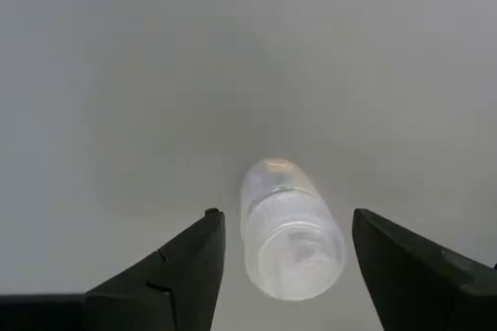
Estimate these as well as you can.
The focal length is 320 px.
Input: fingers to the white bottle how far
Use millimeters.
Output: 15 millimeters
